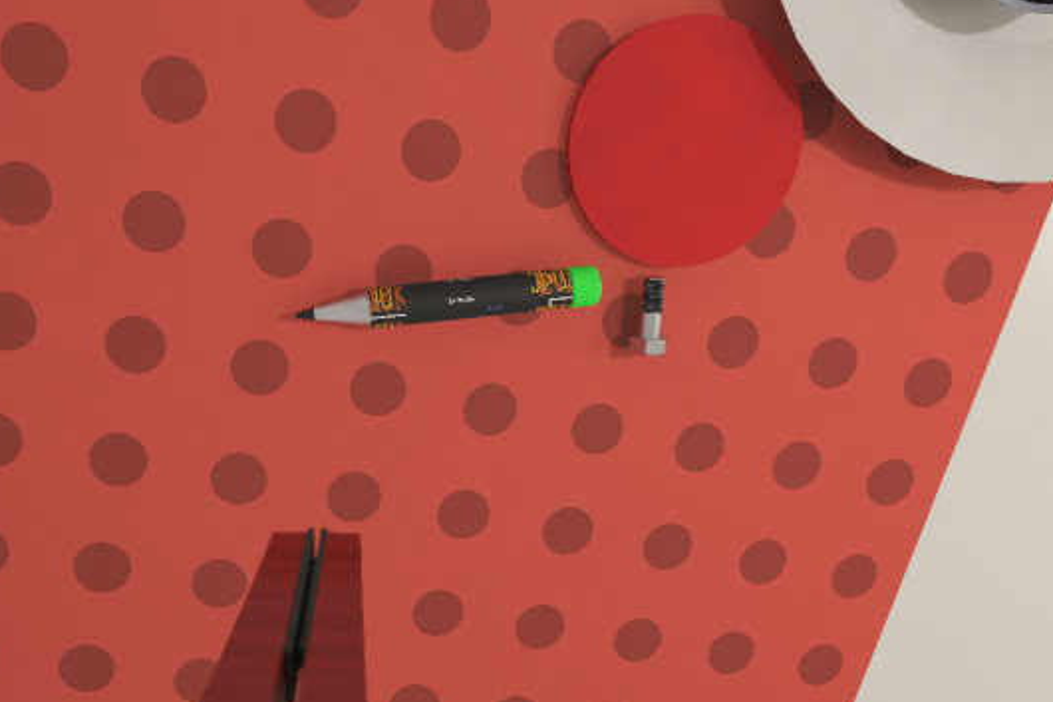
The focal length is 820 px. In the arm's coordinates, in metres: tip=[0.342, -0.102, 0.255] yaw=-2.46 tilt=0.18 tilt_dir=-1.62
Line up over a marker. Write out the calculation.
Marker: pixel (463, 299)
Where the gripper would land: (310, 287)
Gap right in the picture ≈ 0.053 m
Gap up in the picture ≈ -0.002 m
Picture right, in the arm's axes = (cos(yaw), sin(yaw)) = (cos(-2.46), sin(-2.46)) = (-0.777, -0.630)
Picture up, in the arm's axes = (-sin(yaw), cos(yaw)) = (0.630, -0.777)
Move = gap right × picture right + gap up × picture up = 0.053 × (-0.777, -0.630) + (-0.002) × (0.630, -0.777) = (-0.042, -0.032) m
Target = tip + move = (0.342, -0.102) + (-0.042, -0.032) = (0.300, -0.134) m
Length of the move = √((-0.042)² + (-0.032)²) = 0.053 m
Lined up before the move (within 0.02 m)? 0.053 ≥ 0.02, so no
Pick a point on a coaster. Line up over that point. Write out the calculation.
Coaster: pixel (684, 140)
Where the gripper would land: (310, 287)
Gap right in the picture ≈ 0.132 m
Gap up in the picture ≈ 0.053 m
Picture right, in the arm's axes = (cos(yaw), sin(yaw)) = (cos(-2.46), sin(-2.46)) = (-0.777, -0.630)
Picture up, in the arm's axes = (-sin(yaw), cos(yaw)) = (0.630, -0.777)
Move = gap right × picture right + gap up × picture up = 0.132 × (-0.777, -0.630) + 0.053 × (0.630, -0.777) = (-0.069, -0.124) m
Target = tip + move = (0.342, -0.102) + (-0.069, -0.124) = (0.273, -0.226) m
Length of the move = √((-0.069)² + (-0.124)²) = 0.142 m
Lined up before the move (within 0.02 m)? 0.142 ≥ 0.02, so no
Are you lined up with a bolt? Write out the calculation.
Bolt: pixel (650, 321)
Where the gripper would land: (310, 287)
Gap right in the picture ≈ 0.123 m
Gap up in the picture ≈ -0.011 m
Picture right, in the arm's axes = (cos(yaw), sin(yaw)) = (cos(-2.46), sin(-2.46)) = (-0.777, -0.630)
Picture up, in the arm's axes = (-sin(yaw), cos(yaw)) = (0.630, -0.777)
Move = gap right × picture right + gap up × picture up = 0.123 × (-0.777, -0.630) + (-0.011) × (0.630, -0.777) = (-0.103, -0.069) m
Target = tip + move = (0.342, -0.102) + (-0.103, -0.069) = (0.239, -0.171) m
Length of the move = √((-0.103)² + (-0.069)²) = 0.124 m
Lined up (within 0.02 m)? 0.124 ≥ 0.02, so no
